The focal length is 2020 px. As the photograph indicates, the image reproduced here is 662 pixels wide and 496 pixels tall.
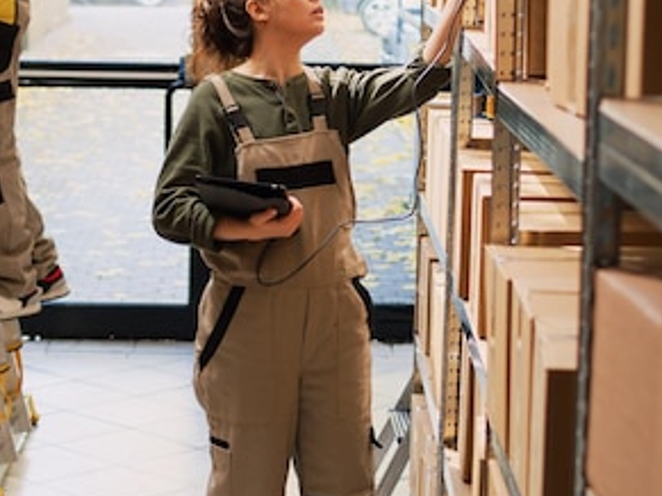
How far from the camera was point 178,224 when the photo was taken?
405 cm

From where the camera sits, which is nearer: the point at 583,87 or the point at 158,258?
the point at 583,87

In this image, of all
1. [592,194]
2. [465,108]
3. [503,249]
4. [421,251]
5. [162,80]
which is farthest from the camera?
[162,80]

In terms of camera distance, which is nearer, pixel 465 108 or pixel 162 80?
pixel 465 108

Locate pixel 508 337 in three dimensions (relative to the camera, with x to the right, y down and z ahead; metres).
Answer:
(0.24, 0.12, 2.69)

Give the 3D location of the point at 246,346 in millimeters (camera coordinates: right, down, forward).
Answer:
(-173, 203, 4139)

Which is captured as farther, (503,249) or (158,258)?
(158,258)

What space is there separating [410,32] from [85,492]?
100.0 inches

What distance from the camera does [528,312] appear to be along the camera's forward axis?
8.04ft

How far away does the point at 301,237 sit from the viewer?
4103 mm

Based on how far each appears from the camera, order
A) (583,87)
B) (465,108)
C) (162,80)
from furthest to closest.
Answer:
(162,80) → (465,108) → (583,87)

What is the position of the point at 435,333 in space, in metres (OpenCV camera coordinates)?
(0.24, 0.20, 4.72)

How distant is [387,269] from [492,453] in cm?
473

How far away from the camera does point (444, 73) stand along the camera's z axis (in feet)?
14.4

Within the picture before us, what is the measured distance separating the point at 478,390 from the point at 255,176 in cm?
83

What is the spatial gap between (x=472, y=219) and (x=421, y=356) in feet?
5.02

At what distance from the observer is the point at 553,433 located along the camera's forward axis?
7.45 feet

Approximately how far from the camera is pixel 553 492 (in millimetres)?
2313

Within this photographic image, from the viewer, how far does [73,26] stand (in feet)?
24.9

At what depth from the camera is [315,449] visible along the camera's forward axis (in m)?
4.25

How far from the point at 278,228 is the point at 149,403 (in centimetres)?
294

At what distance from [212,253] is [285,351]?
0.84 ft

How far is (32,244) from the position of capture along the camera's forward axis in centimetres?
611
